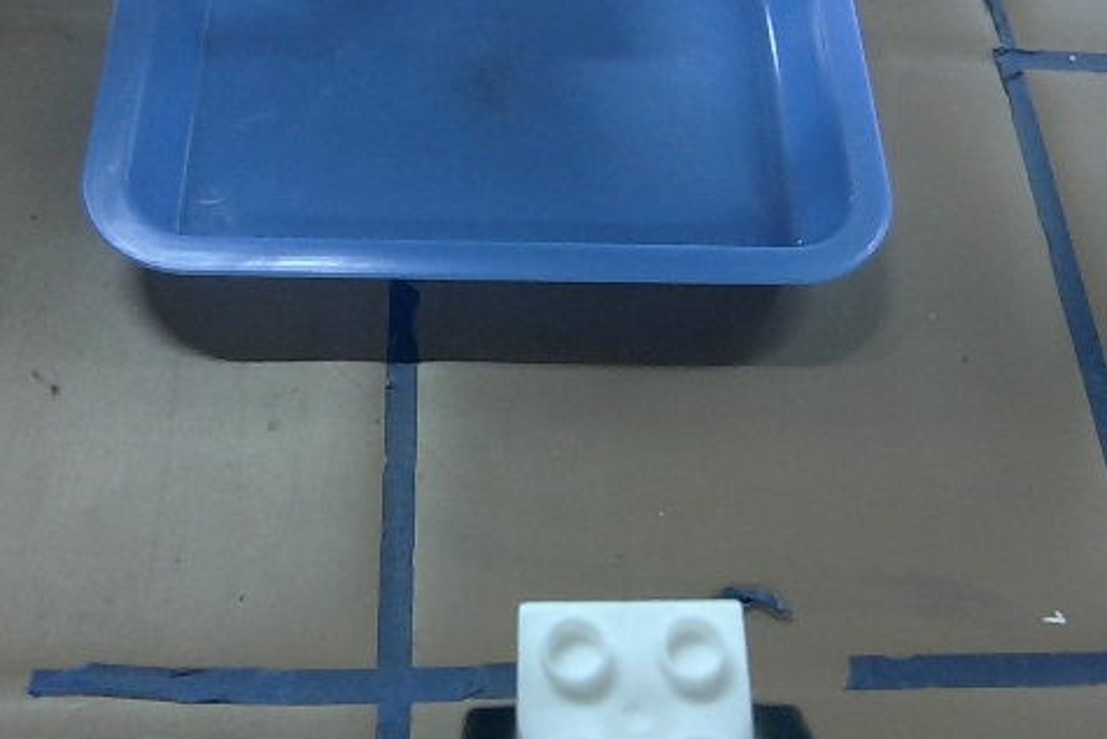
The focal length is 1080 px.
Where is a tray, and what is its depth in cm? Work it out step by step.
Location: (597, 82)
Edges: (108, 54), (861, 54)
Apparent span = 861 - 108 = 753 px
True span ≈ 26.1 cm
Distance = focal length × true span / apparent span = 1080 × 26.1 / 753 = 37.4 cm
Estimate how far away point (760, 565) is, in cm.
33.6
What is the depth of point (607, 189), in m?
0.393
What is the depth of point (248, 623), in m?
0.318
